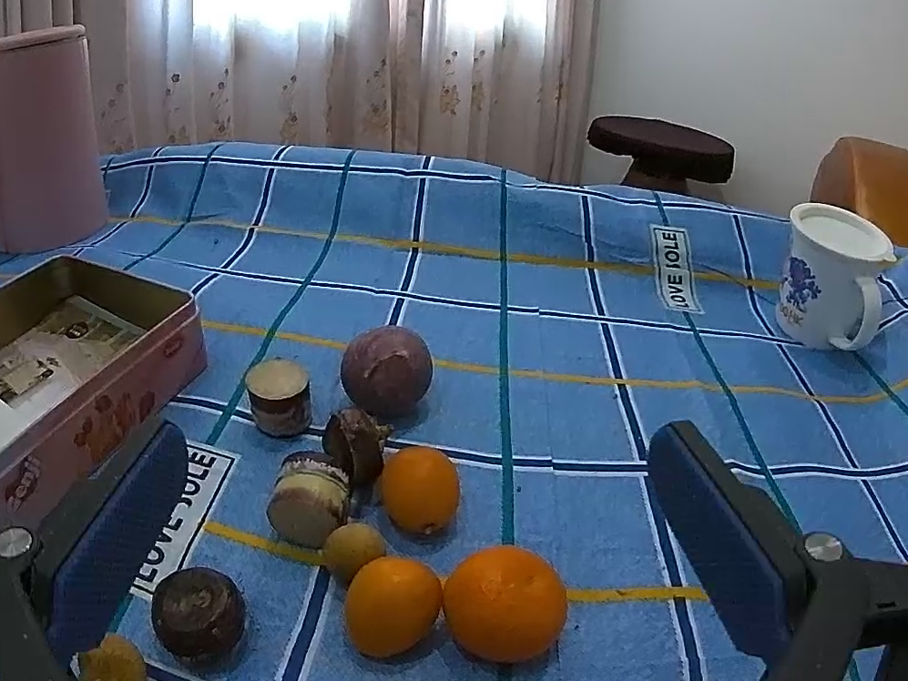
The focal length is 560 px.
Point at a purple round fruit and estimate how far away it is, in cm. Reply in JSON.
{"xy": [386, 369], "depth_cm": 28.4}
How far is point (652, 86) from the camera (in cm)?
234.8
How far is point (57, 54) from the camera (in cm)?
42.3
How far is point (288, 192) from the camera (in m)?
0.538
